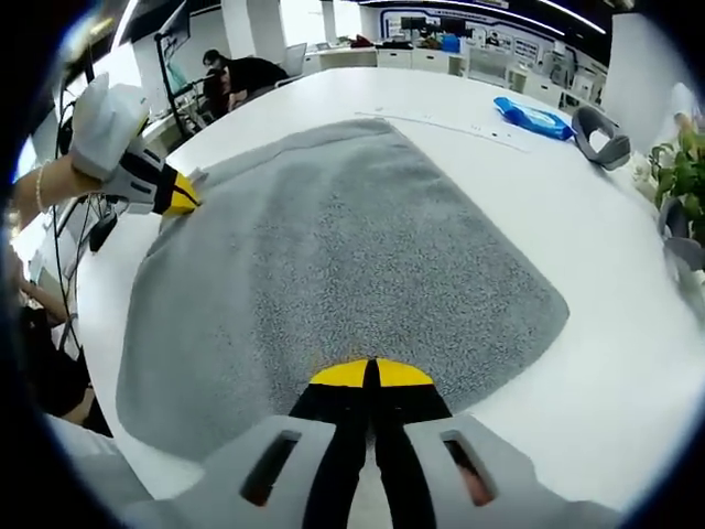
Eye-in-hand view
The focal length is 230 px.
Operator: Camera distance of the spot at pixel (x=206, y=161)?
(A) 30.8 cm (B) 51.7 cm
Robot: A
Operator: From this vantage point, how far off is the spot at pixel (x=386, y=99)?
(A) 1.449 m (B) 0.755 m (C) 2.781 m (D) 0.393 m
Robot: D
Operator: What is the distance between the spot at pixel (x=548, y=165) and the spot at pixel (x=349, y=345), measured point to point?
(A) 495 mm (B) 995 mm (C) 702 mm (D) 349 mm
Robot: D
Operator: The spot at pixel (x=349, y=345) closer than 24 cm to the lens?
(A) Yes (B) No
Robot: A
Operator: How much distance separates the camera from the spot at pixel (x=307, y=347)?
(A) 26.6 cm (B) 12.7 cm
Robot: B
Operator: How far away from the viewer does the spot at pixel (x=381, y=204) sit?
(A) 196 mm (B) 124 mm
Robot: A
